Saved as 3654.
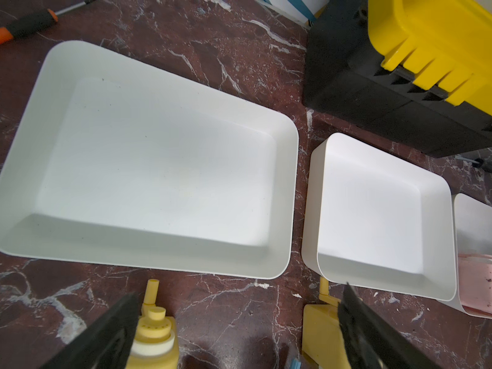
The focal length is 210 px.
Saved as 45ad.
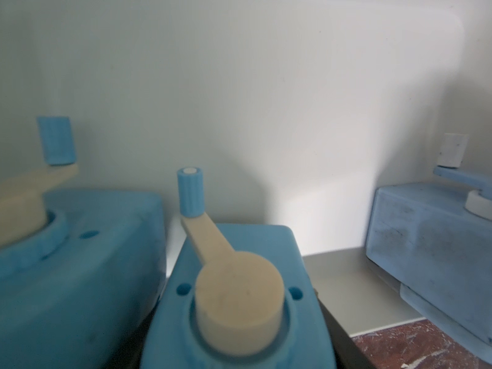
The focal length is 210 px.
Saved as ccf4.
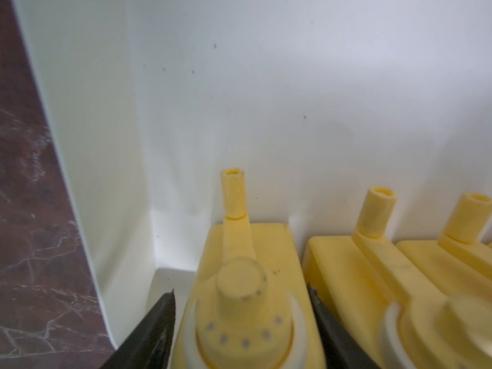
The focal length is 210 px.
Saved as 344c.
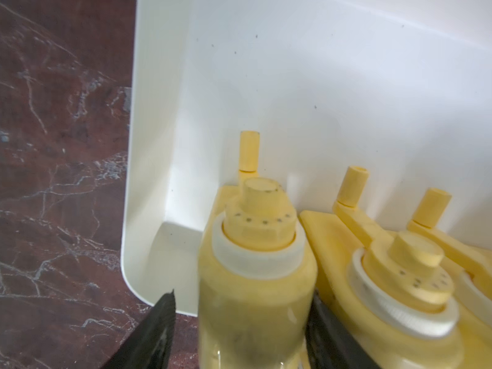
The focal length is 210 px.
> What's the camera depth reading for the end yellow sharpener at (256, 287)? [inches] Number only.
2.6
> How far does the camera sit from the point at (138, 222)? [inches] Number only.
4.6
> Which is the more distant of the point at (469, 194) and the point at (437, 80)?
point at (469, 194)
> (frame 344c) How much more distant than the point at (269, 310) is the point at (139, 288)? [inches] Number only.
2.3
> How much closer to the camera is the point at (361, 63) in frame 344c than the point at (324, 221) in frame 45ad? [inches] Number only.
1.3
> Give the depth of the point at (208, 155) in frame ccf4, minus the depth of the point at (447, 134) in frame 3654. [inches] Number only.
-9.4
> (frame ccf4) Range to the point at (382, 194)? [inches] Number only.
3.4
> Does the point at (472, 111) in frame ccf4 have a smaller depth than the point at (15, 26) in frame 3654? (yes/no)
Yes
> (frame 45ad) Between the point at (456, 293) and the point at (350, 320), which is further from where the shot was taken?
point at (350, 320)
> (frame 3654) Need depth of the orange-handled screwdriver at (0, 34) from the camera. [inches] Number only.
7.6
